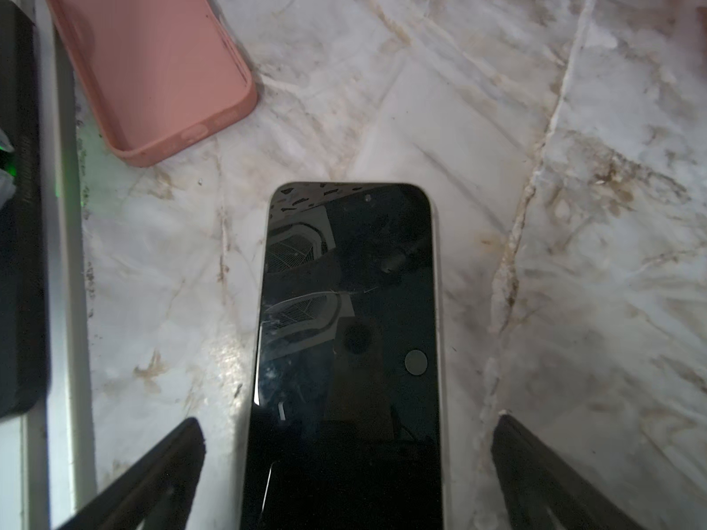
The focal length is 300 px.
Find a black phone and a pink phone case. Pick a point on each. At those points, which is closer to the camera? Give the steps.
Black phone: at (349, 298), depth ≈ 12.1 cm
Pink phone case: at (151, 69), depth ≈ 15.9 cm
Depths: 12.1 < 15.9
Closer: black phone
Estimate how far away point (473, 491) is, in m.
0.110
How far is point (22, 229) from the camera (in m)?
0.128
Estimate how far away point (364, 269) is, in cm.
12.3
